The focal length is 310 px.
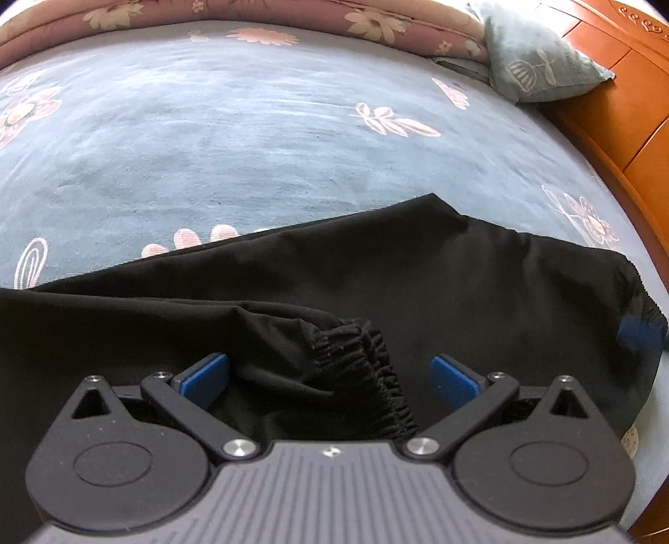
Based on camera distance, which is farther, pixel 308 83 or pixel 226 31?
pixel 226 31

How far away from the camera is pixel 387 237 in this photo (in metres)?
0.20

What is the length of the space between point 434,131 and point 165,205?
0.32 meters

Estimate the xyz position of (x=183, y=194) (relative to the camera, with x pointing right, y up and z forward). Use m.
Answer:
(-0.105, 0.064, 0.198)

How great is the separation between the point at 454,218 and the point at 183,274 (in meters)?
0.20

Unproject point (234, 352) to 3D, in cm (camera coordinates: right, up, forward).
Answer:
(-4.3, -3.0, 13.3)

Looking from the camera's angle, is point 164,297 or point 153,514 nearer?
point 153,514

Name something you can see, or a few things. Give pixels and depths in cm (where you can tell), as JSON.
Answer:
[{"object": "teal pillow", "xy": [539, 58], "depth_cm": 52.4}, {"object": "black garment", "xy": [376, 268], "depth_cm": 19.3}, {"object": "pink flowered quilt", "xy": [250, 13]}, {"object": "blue flowered bedsheet", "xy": [208, 125], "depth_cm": 24.7}, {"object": "gathered elastic band", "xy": [363, 356]}]

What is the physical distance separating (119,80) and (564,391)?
509 mm

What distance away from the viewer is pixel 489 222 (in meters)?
0.27

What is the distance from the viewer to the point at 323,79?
36.3 centimetres

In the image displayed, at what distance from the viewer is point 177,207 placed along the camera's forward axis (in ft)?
0.63

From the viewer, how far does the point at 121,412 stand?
0.07m

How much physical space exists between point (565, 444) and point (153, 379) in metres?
0.12

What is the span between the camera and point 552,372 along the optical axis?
0.582 feet

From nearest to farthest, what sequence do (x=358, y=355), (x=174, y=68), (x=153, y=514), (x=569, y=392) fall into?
(x=153, y=514) < (x=569, y=392) < (x=358, y=355) < (x=174, y=68)

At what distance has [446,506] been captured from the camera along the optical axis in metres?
0.04

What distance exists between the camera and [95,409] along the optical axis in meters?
0.07
